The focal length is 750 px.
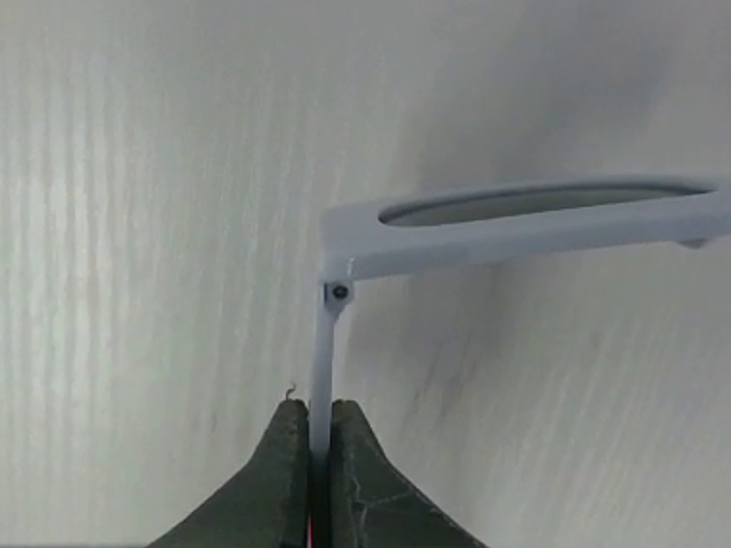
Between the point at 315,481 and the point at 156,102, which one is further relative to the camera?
the point at 156,102

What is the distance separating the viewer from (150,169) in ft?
0.53

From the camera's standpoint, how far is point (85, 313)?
171 mm

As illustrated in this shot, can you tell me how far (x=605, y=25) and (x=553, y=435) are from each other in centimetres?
9.0

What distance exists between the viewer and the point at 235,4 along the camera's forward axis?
152mm

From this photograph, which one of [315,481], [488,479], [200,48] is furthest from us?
[488,479]

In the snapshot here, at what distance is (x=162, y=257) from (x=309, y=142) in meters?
0.04

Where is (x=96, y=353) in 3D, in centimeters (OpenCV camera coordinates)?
(-6.4, 1.9, 17.4)

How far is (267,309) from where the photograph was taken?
0.17 metres

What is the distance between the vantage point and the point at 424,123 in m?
0.16

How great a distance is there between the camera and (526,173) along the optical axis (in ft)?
0.52

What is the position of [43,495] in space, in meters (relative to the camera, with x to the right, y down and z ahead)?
(-0.083, 0.057, 0.185)

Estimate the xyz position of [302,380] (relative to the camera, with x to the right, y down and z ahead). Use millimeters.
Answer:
(-15, 25, 174)

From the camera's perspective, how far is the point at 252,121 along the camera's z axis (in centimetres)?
15.8

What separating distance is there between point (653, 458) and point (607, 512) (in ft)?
0.06

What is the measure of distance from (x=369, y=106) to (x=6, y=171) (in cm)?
8.0

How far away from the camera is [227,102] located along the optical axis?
0.515 ft

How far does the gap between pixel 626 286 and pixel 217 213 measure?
3.56 inches

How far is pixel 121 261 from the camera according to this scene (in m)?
0.17

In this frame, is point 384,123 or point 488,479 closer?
point 384,123

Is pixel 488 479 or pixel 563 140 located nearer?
pixel 563 140

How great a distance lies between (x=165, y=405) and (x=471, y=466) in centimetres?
7.5

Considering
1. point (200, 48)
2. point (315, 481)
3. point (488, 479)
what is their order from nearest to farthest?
1. point (315, 481)
2. point (200, 48)
3. point (488, 479)
